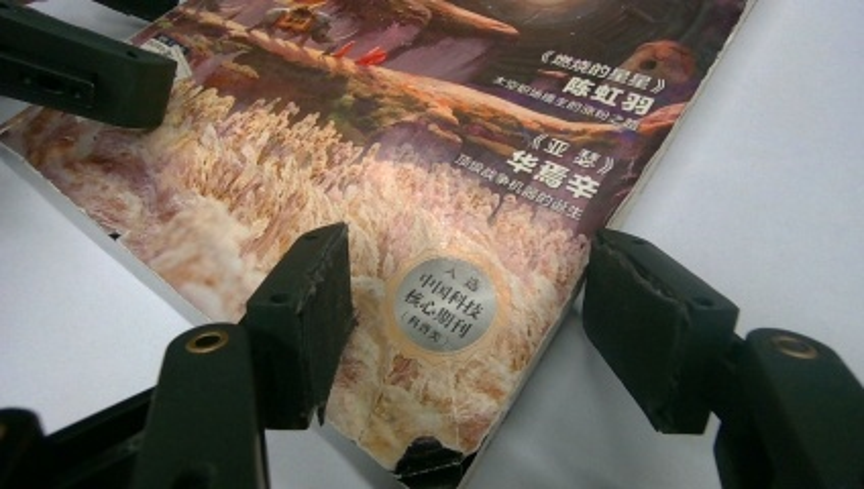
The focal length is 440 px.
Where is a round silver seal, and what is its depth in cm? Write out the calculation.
Pixel: (445, 304)
Edge pixels: (412, 337), (479, 270)
Apparent size = √((479 − 412)² + (337 − 270)²) = 95 px
Physical size ≈ 2.0 cm
Depth = focal length × physical size ÷ apparent size = 440 × 2.0 ÷ 95 = 9.3 cm
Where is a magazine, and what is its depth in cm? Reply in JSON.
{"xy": [455, 125], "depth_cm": 11.6}
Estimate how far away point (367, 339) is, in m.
0.090
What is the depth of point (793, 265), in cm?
10.9
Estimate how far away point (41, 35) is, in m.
0.110
